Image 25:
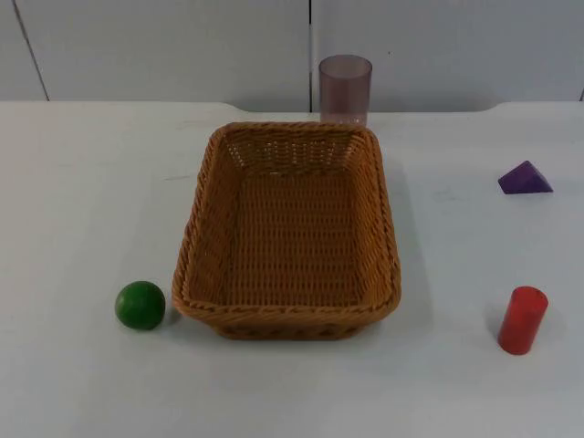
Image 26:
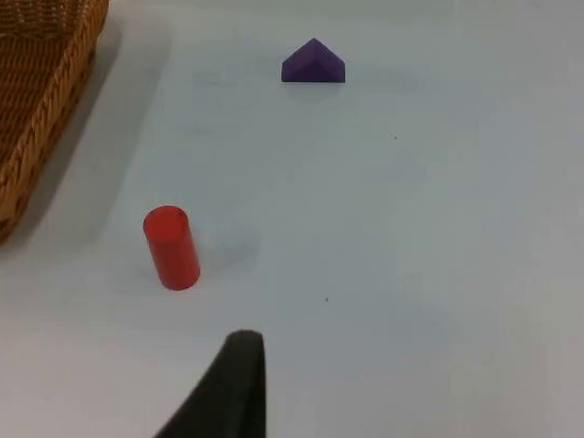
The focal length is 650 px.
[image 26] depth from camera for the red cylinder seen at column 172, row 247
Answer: About 16.0 in from the camera.
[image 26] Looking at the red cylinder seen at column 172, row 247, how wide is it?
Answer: Close to 1.1 in.
